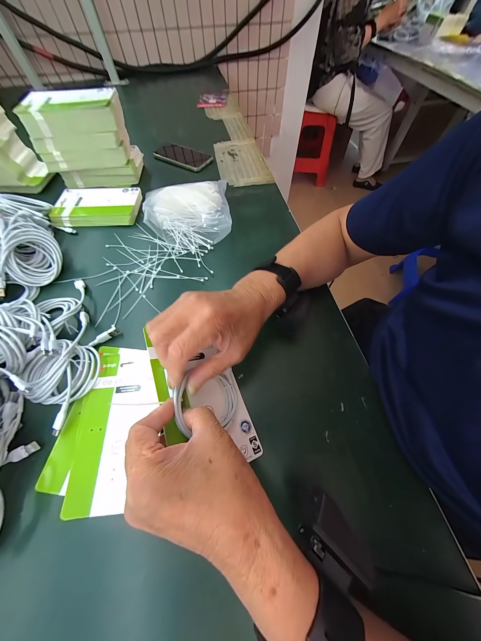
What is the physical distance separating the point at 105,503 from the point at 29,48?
1346 mm

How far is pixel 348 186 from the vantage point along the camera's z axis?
179.7 cm

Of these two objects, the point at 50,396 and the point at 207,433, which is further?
the point at 50,396

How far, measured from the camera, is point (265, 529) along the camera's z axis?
14.6 cm

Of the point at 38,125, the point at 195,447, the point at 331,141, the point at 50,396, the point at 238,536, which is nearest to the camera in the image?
the point at 238,536

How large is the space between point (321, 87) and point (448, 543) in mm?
1748

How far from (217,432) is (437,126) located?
2325mm

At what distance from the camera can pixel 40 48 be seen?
72.6 cm

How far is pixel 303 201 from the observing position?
1758 millimetres

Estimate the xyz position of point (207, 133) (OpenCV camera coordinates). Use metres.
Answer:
(-0.113, -0.637, 0.723)

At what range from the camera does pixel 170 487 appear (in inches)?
5.65

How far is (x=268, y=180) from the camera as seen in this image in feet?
1.714

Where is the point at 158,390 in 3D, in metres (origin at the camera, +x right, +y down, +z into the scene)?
(-0.089, 0.076, 0.230)

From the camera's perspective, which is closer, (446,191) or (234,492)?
(234,492)

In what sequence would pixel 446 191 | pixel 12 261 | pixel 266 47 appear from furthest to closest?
pixel 266 47
pixel 12 261
pixel 446 191

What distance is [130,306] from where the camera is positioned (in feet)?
1.187

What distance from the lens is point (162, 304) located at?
14.21 inches

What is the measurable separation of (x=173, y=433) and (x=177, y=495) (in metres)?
0.089

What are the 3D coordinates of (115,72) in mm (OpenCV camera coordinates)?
(-475, -942, 806)

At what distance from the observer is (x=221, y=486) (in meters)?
0.152

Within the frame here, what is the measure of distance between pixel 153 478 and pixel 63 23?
1.391 meters

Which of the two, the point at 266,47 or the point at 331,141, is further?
the point at 331,141

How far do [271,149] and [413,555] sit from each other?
5.333ft
